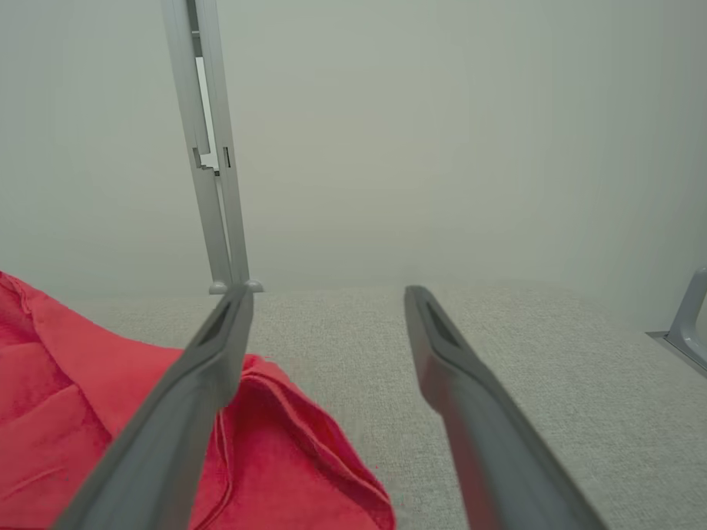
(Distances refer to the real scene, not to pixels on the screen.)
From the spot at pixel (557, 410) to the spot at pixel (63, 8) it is 813 mm.
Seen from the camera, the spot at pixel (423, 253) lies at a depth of 759 mm.
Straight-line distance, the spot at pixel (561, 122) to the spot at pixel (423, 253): 323 mm.
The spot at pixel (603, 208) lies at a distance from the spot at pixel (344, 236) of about 492 mm.
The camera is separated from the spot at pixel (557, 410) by 288 mm.
